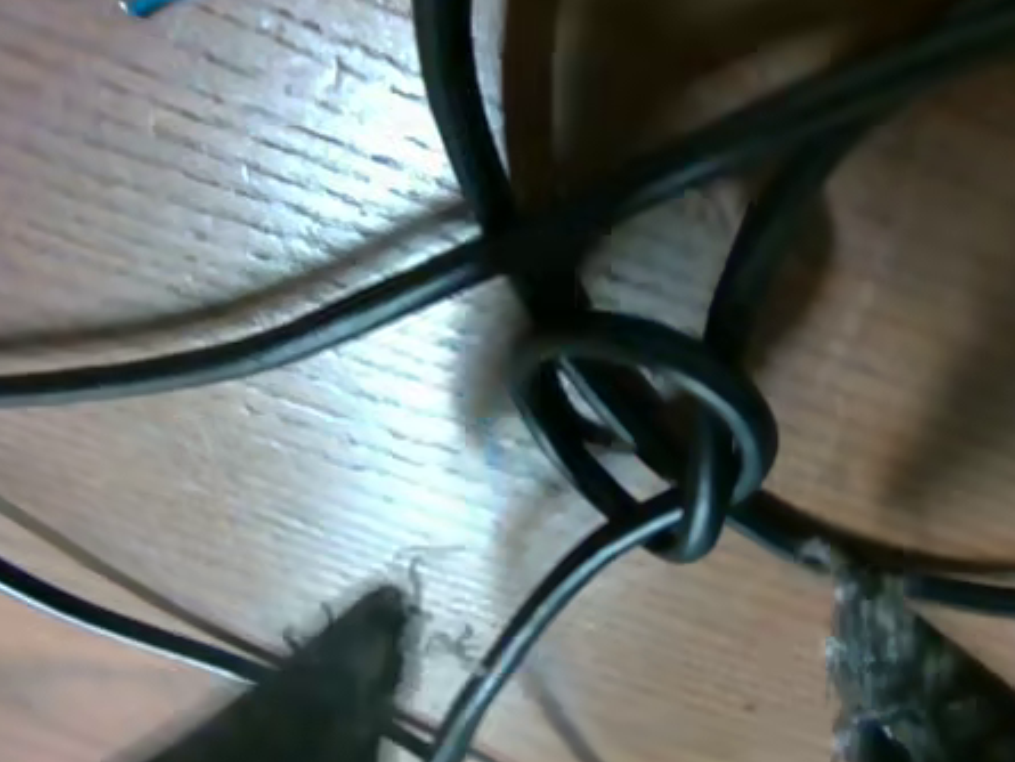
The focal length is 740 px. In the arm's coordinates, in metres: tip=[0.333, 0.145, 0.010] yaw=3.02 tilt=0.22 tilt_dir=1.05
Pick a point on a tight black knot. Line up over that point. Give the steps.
Tight black knot: pixel (646, 446)
Spot straight below the gripper: (609, 594)
Offset right in the image ≈ 0.004 m
Offset up in the image ≈ 0.022 m
Image right, in the arm's axes = (cos(yaw), sin(yaw)) = (cos(3.02), sin(3.02)) = (-0.993, 0.121)
Image up, in the arm's axes = (-sin(yaw), cos(yaw)) = (-0.121, -0.993)
Move = offset right × image right + offset up × image up = 0.004 × (-0.993, 0.121) + 0.022 × (-0.121, -0.993) = (-0.007, -0.021) m
Target = tip + move = (0.333, 0.145) + (-0.007, -0.021) = (0.326, 0.124) m
Length of the move = √((-0.007)² + (-0.021)²) = 0.022 m
Already lined up (within 0.02 m)? 0.022 ≥ 0.02, so no
